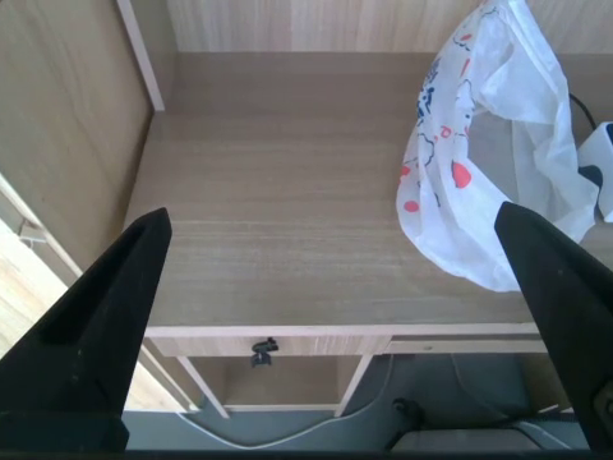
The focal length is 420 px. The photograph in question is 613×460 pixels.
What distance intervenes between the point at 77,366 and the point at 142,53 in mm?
520

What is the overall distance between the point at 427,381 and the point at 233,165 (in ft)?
2.624

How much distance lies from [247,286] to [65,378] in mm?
369

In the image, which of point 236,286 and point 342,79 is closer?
point 236,286

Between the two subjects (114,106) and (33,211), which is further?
(114,106)

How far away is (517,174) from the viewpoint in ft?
1.793

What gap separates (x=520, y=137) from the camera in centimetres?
56.9

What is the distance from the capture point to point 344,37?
66.2 centimetres

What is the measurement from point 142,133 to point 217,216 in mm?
176

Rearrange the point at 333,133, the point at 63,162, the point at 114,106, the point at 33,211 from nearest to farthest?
the point at 33,211 → the point at 63,162 → the point at 114,106 → the point at 333,133

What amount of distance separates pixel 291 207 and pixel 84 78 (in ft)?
0.828

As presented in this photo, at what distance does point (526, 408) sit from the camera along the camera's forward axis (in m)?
1.043

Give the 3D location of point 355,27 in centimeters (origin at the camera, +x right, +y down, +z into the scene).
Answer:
(7.1, -30.1, 65.0)

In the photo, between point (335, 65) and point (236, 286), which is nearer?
point (236, 286)

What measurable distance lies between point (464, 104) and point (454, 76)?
0.157ft

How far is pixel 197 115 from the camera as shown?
58.8 centimetres

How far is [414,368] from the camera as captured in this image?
1.087 m

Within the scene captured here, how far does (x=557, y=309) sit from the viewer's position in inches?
3.94

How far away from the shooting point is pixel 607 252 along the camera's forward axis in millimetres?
493

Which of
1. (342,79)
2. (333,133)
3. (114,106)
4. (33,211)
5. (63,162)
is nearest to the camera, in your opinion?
(33,211)

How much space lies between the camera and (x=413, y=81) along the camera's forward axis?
0.653m

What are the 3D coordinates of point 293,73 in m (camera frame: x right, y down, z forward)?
(-0.022, -0.234, 0.650)

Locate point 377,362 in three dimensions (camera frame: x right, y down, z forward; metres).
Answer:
(0.178, 0.340, 1.104)
